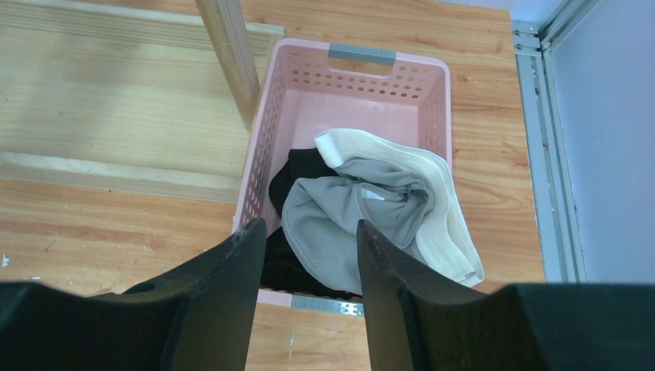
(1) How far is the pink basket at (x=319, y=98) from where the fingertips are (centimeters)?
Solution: approximately 34.1 centimeters
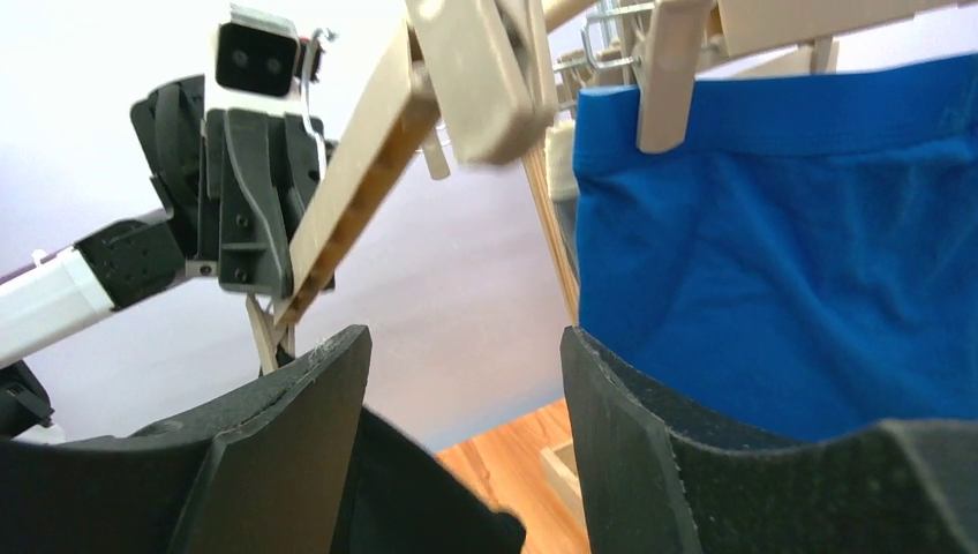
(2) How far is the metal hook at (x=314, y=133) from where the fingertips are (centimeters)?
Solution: approximately 18.9 centimeters
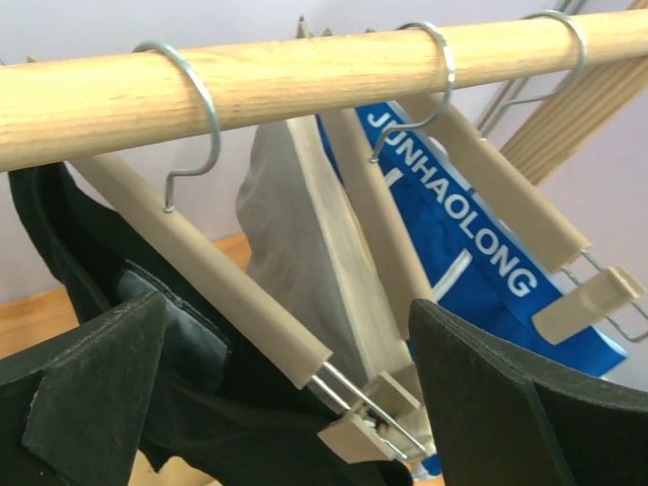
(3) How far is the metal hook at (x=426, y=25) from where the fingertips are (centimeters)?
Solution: approximately 13.3 centimeters
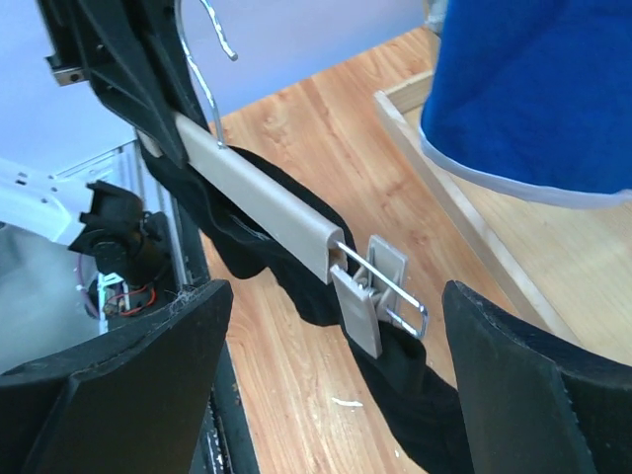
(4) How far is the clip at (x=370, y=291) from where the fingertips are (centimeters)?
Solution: approximately 2.7 centimeters
